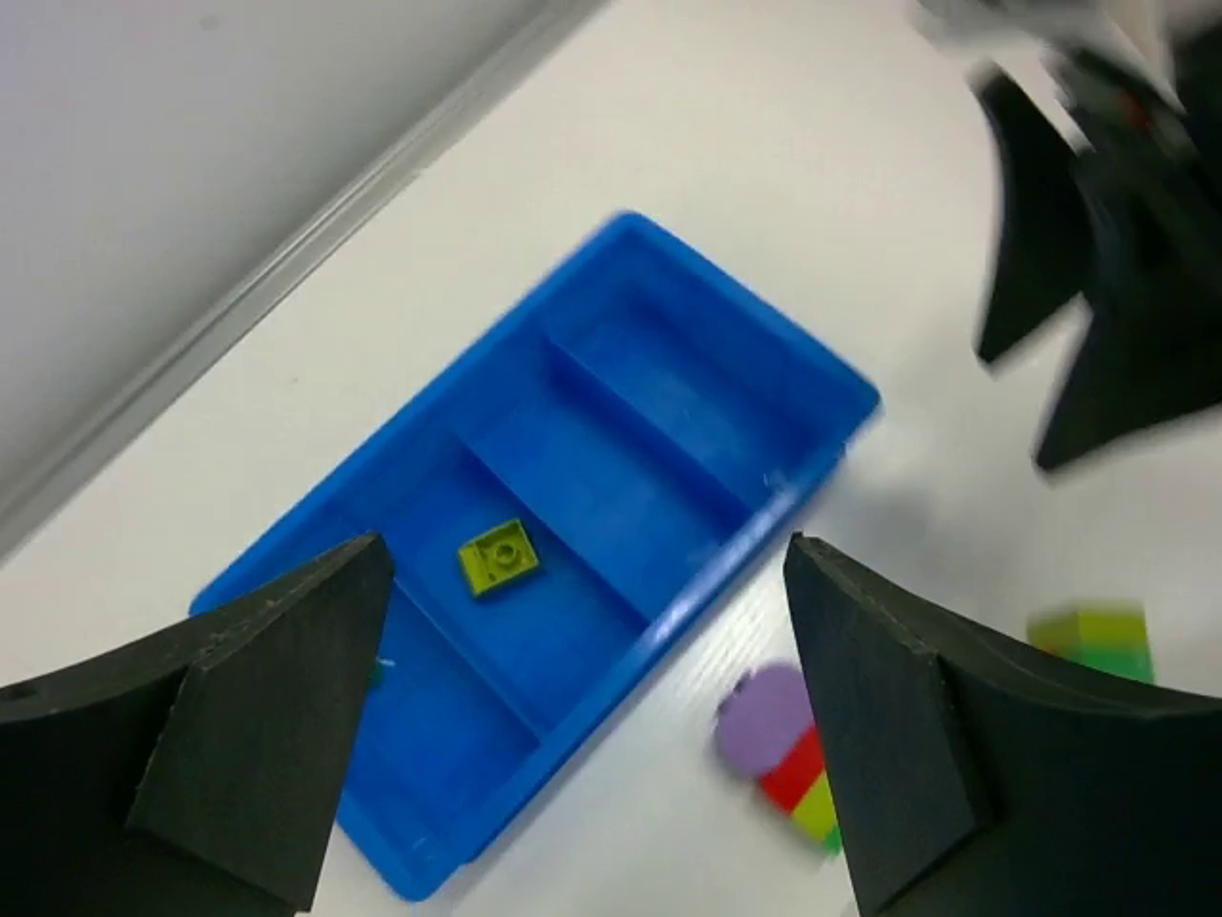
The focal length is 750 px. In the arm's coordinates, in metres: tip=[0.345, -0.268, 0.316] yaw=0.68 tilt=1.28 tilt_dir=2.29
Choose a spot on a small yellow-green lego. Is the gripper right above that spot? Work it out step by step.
Small yellow-green lego: at (499, 556)
Spot straight below the gripper: (671, 702)
Error right in the image: about -0.101 m
Error up in the image: about 0.085 m
Image right, in the arm's axes = (cos(yaw), sin(yaw)) = (cos(0.68), sin(0.68)) = (0.778, 0.629)
Image up, in the arm's axes = (-sin(yaw), cos(yaw)) = (-0.629, 0.778)
Move = error right * image right + error up * image up = -0.101 * (0.778, 0.629) + 0.085 * (-0.629, 0.778) = (-0.132, 0.003) m
New position = tip + move = (0.345, -0.268) + (-0.132, 0.003) = (0.213, -0.265) m
Distance to move = sqrt((-0.132)^2 + 0.003^2) = 0.132 m
Lined up (within 0.02 m)? 0.132 >= 0.02, so no
